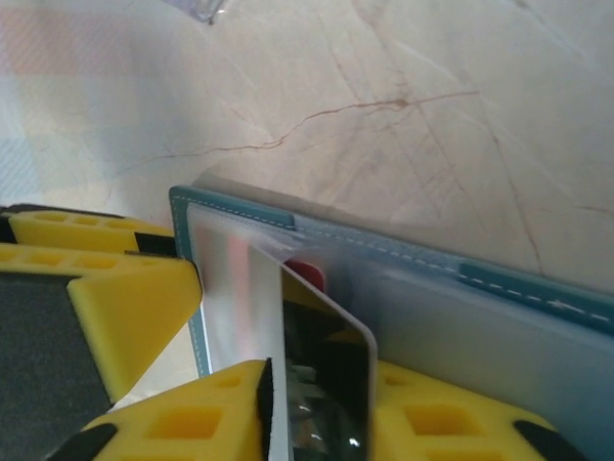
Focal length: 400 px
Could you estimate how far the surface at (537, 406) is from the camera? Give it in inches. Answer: 2.6 inches
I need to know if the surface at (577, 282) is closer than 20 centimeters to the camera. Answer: yes
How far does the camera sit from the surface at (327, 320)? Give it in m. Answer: 0.079 meters
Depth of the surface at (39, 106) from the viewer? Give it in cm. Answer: 25.3 centimeters
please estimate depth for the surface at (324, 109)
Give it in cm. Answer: 9.0 centimeters
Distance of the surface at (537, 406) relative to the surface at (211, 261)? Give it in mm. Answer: 92 millimeters
